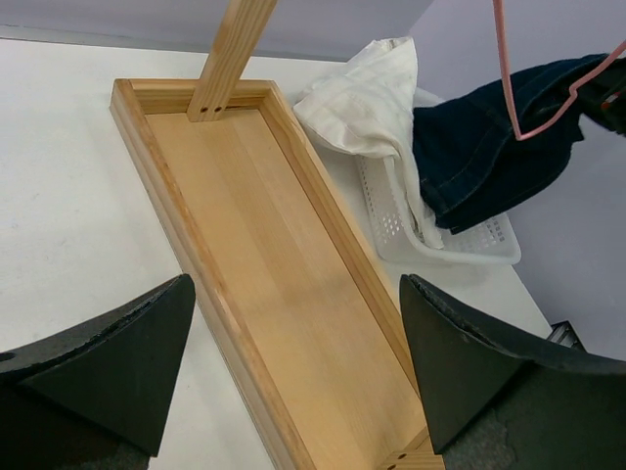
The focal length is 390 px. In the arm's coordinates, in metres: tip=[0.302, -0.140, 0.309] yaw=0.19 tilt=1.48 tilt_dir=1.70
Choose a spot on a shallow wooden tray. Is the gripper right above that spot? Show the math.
Shallow wooden tray: at (254, 245)
Spot straight below the gripper: (149, 401)
Offset right in the image ≈ 0.086 m
Offset up in the image ≈ 0.198 m
Image right, in the arm's axes = (cos(yaw), sin(yaw)) = (cos(0.19), sin(0.19)) = (0.982, 0.189)
Image up, in the arm's axes = (-sin(yaw), cos(yaw)) = (-0.189, 0.982)
Move = offset right × image right + offset up × image up = 0.086 × (0.982, 0.189) + 0.198 × (-0.189, 0.982) = (0.047, 0.211) m
Target = tip + move = (0.302, -0.140) + (0.047, 0.211) = (0.349, 0.071) m
Length of the move = √(0.047² + 0.211²) = 0.216 m
Lined up (within 0.02 m)? 0.216 ≥ 0.02, so no
